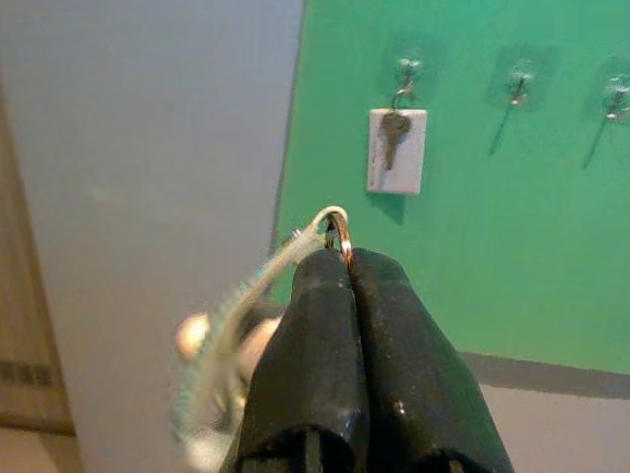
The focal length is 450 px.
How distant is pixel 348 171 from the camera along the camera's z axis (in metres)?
0.438

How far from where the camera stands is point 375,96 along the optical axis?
403 mm

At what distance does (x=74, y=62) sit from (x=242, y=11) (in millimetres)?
173

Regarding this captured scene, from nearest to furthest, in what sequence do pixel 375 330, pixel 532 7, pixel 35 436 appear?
pixel 375 330, pixel 532 7, pixel 35 436

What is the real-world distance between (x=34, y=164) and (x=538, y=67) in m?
0.516

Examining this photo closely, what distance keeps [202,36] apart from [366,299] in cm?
39.3

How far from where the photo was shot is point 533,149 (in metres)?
0.423

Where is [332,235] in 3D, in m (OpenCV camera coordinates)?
(0.004, 0.000, 0.109)

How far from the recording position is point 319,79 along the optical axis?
0.400 m

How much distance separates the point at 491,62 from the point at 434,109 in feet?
0.201

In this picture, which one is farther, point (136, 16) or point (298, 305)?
point (136, 16)

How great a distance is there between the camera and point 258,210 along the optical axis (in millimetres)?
478

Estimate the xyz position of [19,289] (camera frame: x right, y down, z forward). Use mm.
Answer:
(-532, 95, 785)

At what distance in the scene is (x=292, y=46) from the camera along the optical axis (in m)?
0.394

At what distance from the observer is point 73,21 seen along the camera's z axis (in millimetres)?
400

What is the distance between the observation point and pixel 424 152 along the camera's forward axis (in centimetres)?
42.5

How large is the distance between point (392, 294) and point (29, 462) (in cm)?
109.4

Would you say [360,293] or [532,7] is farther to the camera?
[532,7]

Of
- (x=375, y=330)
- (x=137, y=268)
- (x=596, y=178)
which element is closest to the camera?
(x=375, y=330)

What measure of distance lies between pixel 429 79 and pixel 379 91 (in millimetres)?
46

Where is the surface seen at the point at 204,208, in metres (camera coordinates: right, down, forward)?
(-0.121, -0.030, 0.482)

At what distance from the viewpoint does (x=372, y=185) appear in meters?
0.439

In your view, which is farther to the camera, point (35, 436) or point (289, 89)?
point (35, 436)
